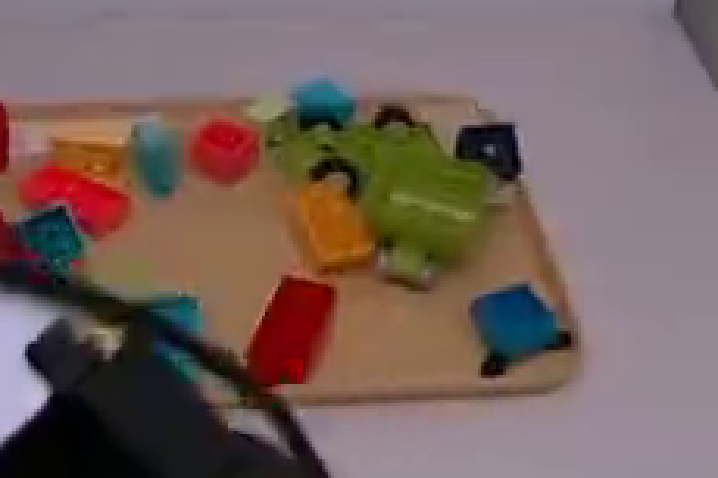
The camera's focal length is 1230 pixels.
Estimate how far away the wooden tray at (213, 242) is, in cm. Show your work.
Real size ≈ 27.7 cm
Opposite edges: (85, 266), (570, 307)
Apparent size = sqrt((570 - 85)^2 + (307 - 266)^2) = 487 px
Depth = focal length * real size / apparent size = 1230 * 27.7 / 487 = 70.0 cm
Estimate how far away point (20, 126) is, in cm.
79.3
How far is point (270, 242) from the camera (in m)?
0.727
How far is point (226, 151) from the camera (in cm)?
76.1
